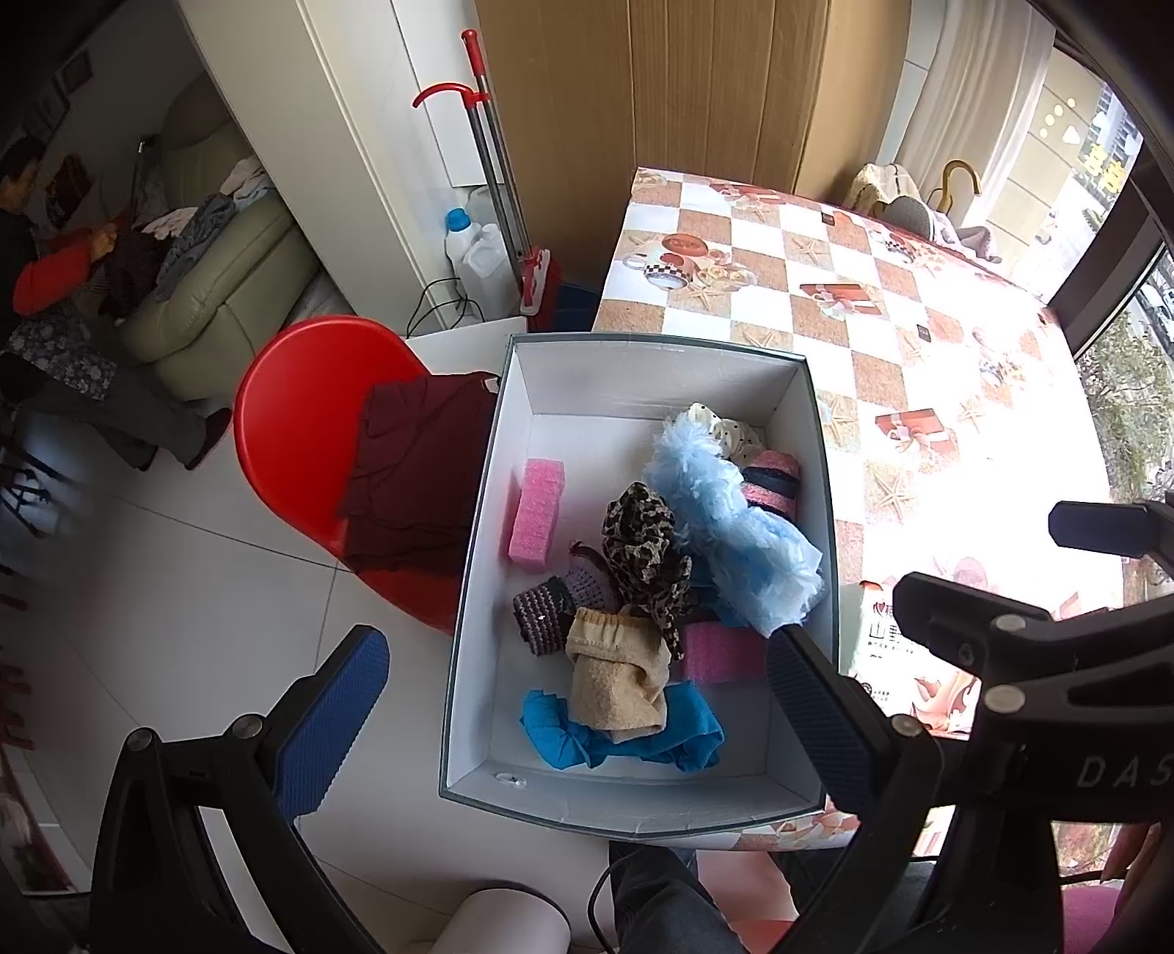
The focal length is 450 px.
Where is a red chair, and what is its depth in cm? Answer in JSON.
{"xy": [309, 426], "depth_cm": 54.0}
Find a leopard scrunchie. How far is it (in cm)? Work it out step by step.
Location: (646, 551)
Edge pixels: (621, 494), (682, 650)
Size in the image = √((682 - 621)² + (650 - 494)²) = 168 px
Actual size ≈ 9.2 cm
Depth = focal length × actual size / size in the image = 450 × 9.2 / 168 = 24.6 cm
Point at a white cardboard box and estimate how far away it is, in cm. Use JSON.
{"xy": [507, 514], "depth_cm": 30.7}
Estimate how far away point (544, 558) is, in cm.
28.5
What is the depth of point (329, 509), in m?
0.601
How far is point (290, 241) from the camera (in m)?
0.905
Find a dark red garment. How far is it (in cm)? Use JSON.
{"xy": [419, 470], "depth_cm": 62.8}
